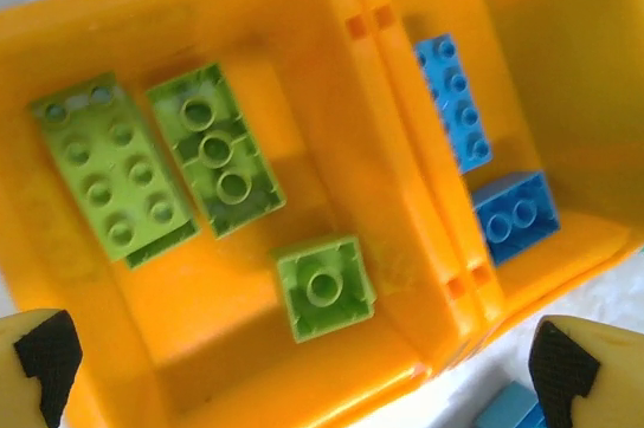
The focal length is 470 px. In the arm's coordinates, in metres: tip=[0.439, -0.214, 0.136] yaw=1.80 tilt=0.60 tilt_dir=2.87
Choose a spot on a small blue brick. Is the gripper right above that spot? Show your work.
Small blue brick: at (437, 56)
Spot straight below the gripper: (220, 258)
Offset right in the image ~ 0.092 m
Offset up in the image ~ 0.091 m
Image right, in the arm's axes = (cos(yaw), sin(yaw)) = (cos(1.80), sin(1.80)) = (-0.227, 0.974)
Image up, in the arm's axes = (-sin(yaw), cos(yaw)) = (-0.974, -0.227)
Move = offset right * image right + offset up * image up = 0.092 * (-0.227, 0.974) + 0.091 * (-0.974, -0.227) = (-0.110, 0.069) m
Goal = tip + move = (0.439, -0.214) + (-0.110, 0.069) = (0.329, -0.145) m
Length of the move = sqrt((-0.110)**2 + 0.069**2) = 0.130 m
Lined up (within 0.02 m)? 0.130 >= 0.02, so no
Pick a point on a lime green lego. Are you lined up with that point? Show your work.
Lime green lego: at (129, 198)
Spot straight below the gripper: (220, 258)
Offset right in the image ~ -0.037 m
Offset up in the image ~ 0.027 m
Image right, in the arm's axes = (cos(yaw), sin(yaw)) = (cos(1.80), sin(1.80)) = (-0.227, 0.974)
Image up, in the arm's axes = (-sin(yaw), cos(yaw)) = (-0.974, -0.227)
Move = offset right * image right + offset up * image up = -0.037 * (-0.227, 0.974) + 0.027 * (-0.974, -0.227) = (-0.018, -0.042) m
Goal = tip + move = (0.439, -0.214) + (-0.018, -0.042) = (0.421, -0.256) m
Length of the move = sqrt((-0.018)**2 + (-0.042)**2) = 0.046 m
Lined up (within 0.02 m)? 0.046 >= 0.02, so no
